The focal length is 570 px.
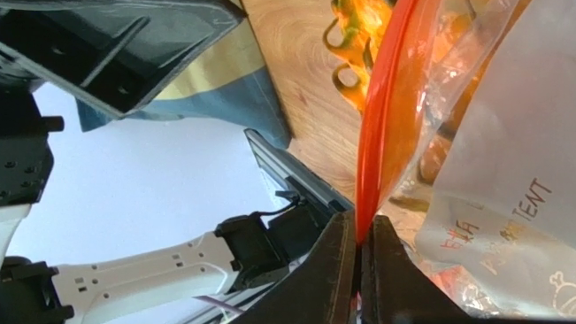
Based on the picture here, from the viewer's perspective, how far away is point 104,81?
0.836 ft

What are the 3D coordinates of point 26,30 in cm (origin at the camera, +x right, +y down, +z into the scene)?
(-10.3, -5.3, 24.1)

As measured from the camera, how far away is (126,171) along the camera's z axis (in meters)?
0.977

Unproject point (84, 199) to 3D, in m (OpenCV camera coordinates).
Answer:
(-0.323, 0.060, 0.962)

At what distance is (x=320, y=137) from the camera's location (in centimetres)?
60.9

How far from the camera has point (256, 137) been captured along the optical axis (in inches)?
38.95

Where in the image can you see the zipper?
(392, 110)

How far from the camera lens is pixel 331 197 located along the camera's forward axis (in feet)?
2.259

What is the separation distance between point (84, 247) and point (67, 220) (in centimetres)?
5.5

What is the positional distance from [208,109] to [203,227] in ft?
1.399

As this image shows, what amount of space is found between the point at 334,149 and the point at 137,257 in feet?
0.825

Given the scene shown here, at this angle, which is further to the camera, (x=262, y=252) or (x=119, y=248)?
(x=119, y=248)

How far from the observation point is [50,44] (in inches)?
9.61

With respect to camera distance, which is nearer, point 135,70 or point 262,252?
point 135,70

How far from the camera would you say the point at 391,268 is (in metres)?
0.102

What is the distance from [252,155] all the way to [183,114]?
1.174 feet

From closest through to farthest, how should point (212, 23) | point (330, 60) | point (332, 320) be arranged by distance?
point (332, 320), point (212, 23), point (330, 60)

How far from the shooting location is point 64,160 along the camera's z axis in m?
0.931
